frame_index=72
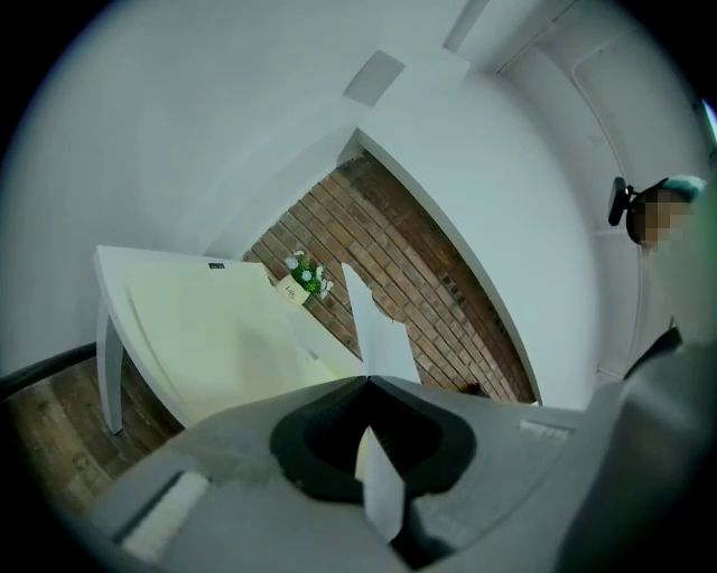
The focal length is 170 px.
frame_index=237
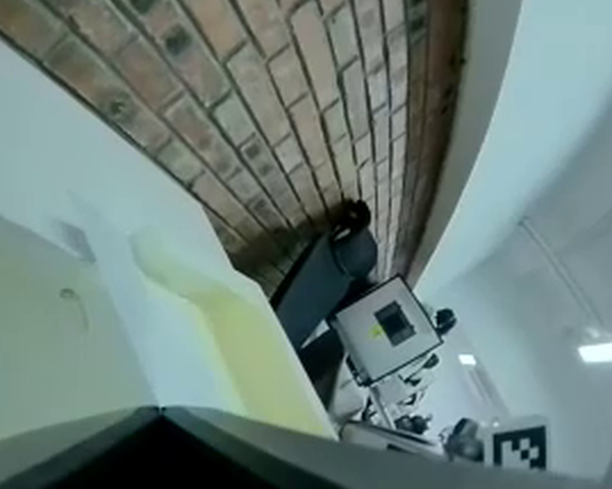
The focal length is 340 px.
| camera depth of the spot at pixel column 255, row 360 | 34.2 cm |
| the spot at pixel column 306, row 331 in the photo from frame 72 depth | 53.7 cm |
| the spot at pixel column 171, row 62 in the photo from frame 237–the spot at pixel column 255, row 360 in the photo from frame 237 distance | 38.5 cm |
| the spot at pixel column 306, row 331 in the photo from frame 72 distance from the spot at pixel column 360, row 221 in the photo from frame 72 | 49.6 cm |
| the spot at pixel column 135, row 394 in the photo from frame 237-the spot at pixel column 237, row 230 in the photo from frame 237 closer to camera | the spot at pixel column 135, row 394 in the photo from frame 237 |
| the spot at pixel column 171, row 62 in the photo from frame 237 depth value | 40.0 cm |
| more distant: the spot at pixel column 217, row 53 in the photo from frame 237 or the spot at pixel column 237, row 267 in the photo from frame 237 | the spot at pixel column 237, row 267 in the photo from frame 237 |
